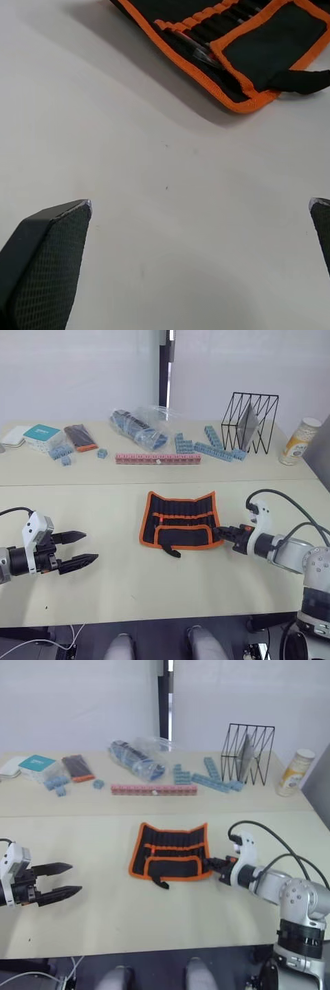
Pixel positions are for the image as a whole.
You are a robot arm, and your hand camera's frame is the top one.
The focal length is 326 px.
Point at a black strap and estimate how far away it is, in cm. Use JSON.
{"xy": [304, 80], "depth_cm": 22.3}
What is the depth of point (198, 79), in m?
0.202
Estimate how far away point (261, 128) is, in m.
0.200
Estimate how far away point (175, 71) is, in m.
0.222
